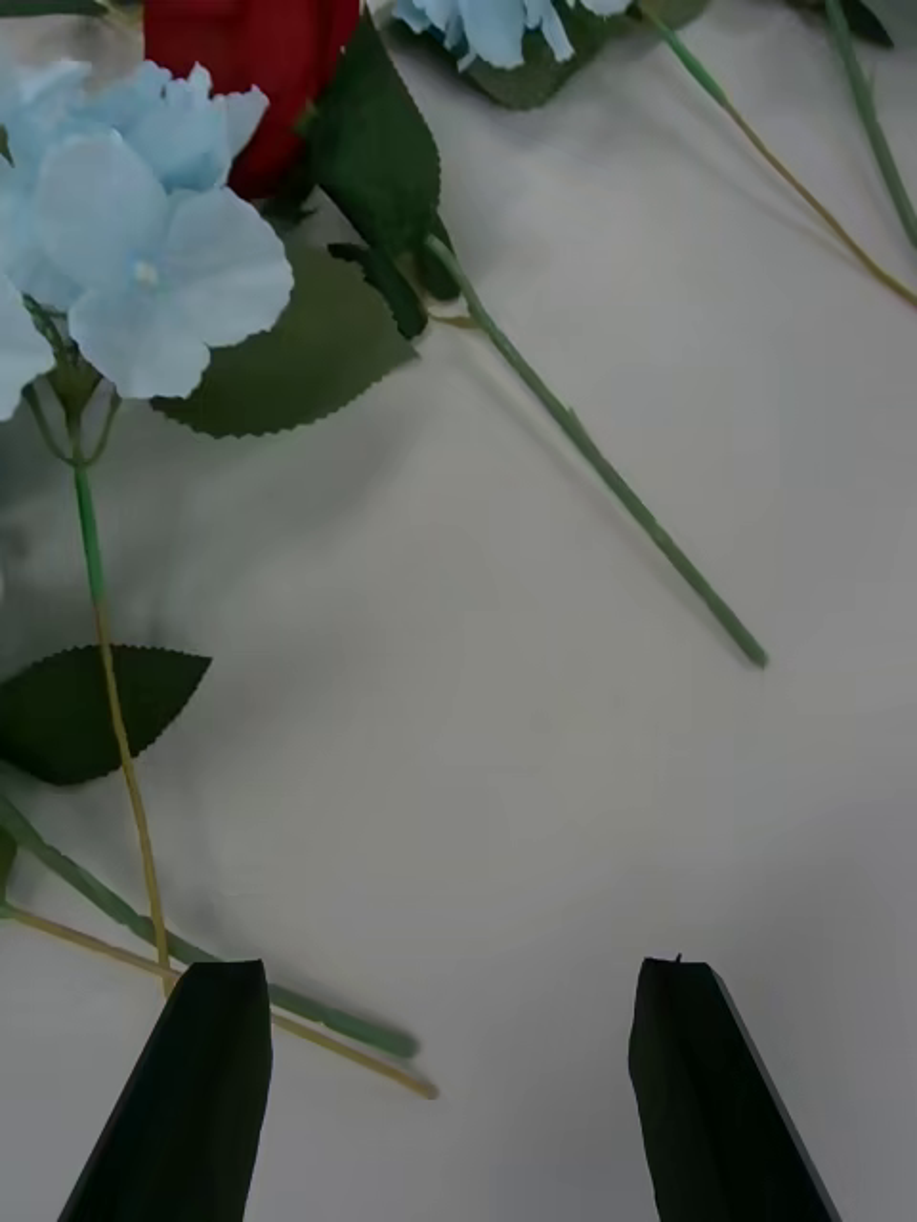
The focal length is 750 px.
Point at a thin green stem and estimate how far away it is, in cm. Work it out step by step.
Location: (568, 422)
Opposite edges: (429, 243), (761, 665)
Size in the image = √((761 - 429)² + (665 - 243)²) = 537 px
Actual size ≈ 19.8 cm
Depth = focal length × actual size / size in the image = 750 × 19.8 / 537 = 27.7 cm
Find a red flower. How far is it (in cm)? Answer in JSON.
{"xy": [291, 52], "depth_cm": 23.9}
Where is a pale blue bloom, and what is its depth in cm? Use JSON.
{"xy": [153, 287], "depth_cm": 18.7}
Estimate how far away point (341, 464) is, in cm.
27.7
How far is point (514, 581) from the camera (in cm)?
27.3
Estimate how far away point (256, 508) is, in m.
0.27
